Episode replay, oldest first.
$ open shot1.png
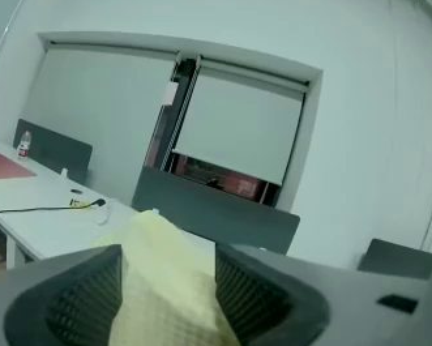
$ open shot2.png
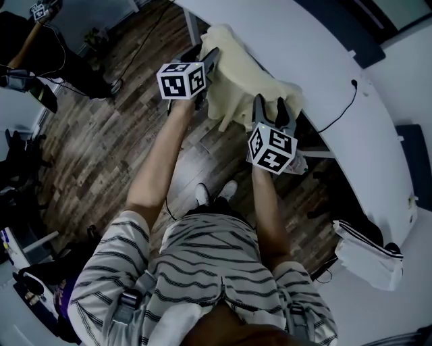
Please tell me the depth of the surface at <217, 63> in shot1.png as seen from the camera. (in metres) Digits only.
1.127
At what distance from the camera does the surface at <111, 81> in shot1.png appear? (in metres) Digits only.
1.129
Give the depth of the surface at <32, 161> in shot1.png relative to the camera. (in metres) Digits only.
0.958
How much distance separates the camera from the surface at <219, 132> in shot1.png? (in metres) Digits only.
1.179
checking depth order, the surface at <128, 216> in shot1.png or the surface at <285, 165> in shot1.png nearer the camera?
surface at <128, 216> in shot1.png
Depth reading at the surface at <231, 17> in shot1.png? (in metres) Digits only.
0.966
